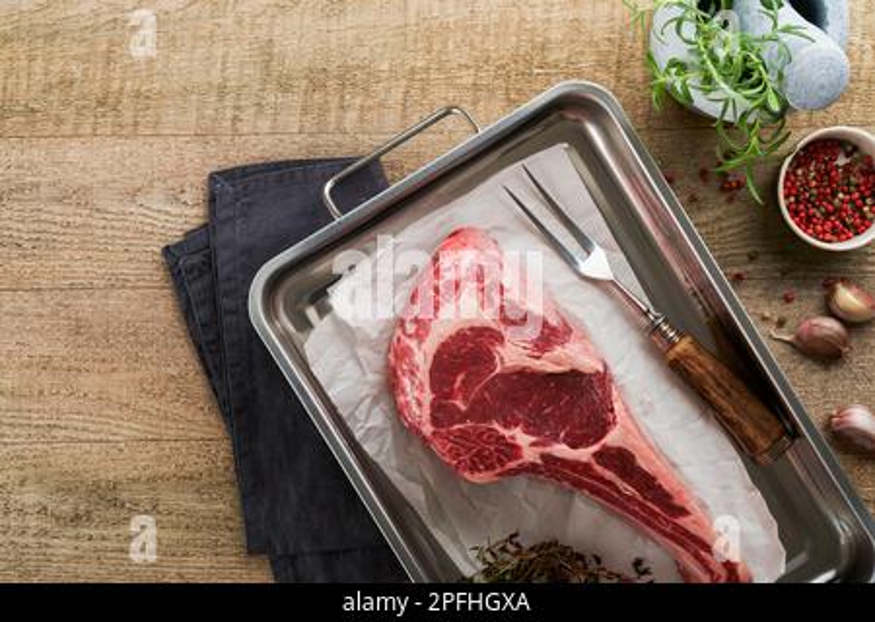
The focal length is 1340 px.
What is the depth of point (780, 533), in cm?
77.9
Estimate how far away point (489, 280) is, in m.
0.746
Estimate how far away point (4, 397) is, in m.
0.819
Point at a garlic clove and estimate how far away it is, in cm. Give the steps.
Location: (819, 337)
Endpoints: (772, 333), (848, 341)
Apparent span = √((848 - 772)² + (341 - 333)²) = 76 px
True span ≈ 4.5 cm
Depth = focal length × true span / apparent span = 1340 × 4.5 / 76 = 79.3 cm
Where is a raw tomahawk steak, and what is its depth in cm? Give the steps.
Location: (533, 399)
Endpoints: (413, 294), (747, 578)
Apparent span = √((747 - 413)² + (578 - 294)²) = 438 px
True span ≈ 24.4 cm
Depth = focal length × true span / apparent span = 1340 × 24.4 / 438 = 74.6 cm
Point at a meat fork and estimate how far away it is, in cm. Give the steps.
Location: (671, 341)
Endpoints: (508, 189), (780, 453)
Apparent span = √((780 - 508)² + (453 - 189)²) = 379 px
True span ≈ 21.3 cm
Depth = focal length × true span / apparent span = 1340 × 21.3 / 379 = 75.3 cm
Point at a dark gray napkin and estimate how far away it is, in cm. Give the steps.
Location: (253, 381)
Endpoints: (238, 168), (312, 580)
Apparent span = √((312 - 238)² + (580 - 168)²) = 419 px
True span ≈ 24.8 cm
Depth = focal length × true span / apparent span = 1340 × 24.8 / 419 = 79.3 cm
